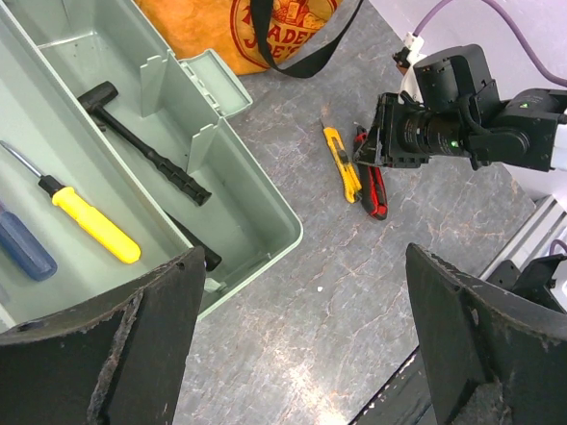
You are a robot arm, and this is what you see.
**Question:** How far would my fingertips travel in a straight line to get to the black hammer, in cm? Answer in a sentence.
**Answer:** The black hammer is 38.2 cm away.

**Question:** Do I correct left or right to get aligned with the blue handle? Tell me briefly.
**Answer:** Left, no doubt.

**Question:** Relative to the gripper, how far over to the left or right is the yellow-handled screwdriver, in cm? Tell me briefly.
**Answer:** Maybe 17.7 cm left.

